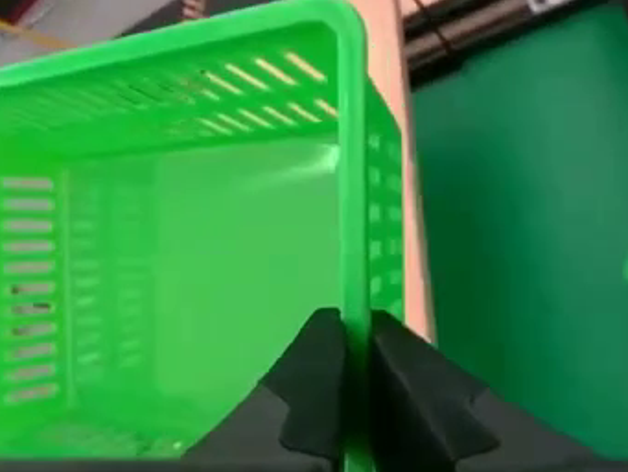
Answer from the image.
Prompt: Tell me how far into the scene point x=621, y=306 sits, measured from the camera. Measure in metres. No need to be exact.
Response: ~0.42 meters.

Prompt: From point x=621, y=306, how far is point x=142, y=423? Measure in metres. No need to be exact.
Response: ~0.36 meters.

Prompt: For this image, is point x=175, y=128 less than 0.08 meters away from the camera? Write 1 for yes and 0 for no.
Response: 0

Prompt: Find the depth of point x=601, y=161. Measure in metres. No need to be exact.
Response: ~0.47 meters.

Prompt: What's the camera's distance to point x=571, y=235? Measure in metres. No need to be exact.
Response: ~0.46 meters.

